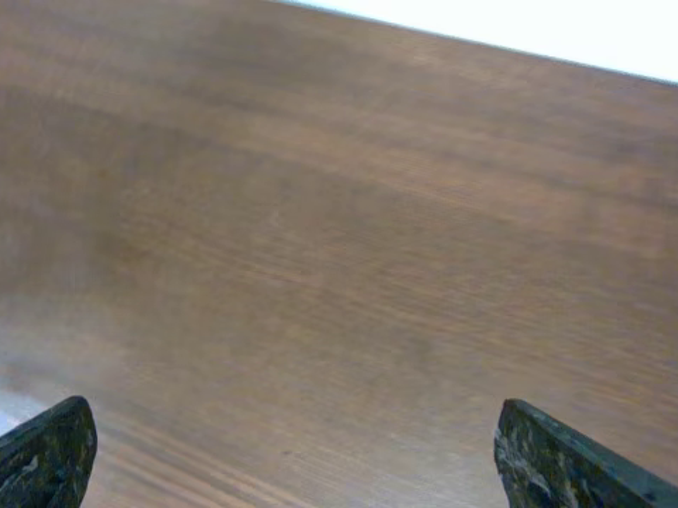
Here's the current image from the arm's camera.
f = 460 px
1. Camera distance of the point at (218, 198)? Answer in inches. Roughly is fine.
The camera is 15 inches from the point at (218, 198).
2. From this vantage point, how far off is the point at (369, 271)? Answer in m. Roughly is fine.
Roughly 0.36 meters.
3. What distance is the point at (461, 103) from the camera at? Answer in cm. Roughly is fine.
39 centimeters.
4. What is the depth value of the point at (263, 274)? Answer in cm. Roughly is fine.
I'd estimate 36 centimeters.
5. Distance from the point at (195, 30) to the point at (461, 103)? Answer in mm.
Close to 246 millimeters.
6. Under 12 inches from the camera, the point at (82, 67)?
no
